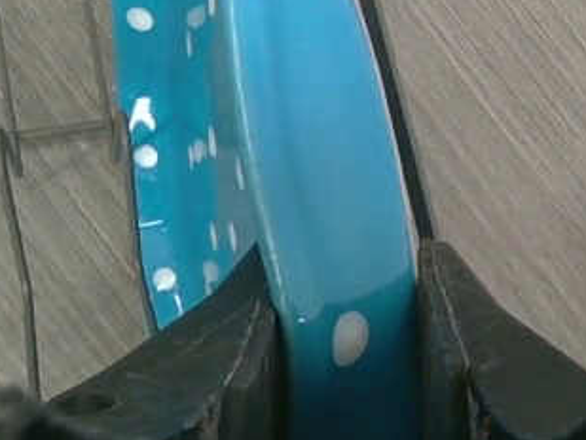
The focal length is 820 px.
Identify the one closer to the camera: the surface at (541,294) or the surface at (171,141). the surface at (171,141)
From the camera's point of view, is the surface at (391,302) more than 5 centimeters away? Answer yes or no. yes
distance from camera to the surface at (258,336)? 9.9 centimeters
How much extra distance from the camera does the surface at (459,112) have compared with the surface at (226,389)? 26.1 centimeters
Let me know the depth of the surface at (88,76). 30.8 centimeters
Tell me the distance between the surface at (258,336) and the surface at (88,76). 23.1 centimeters
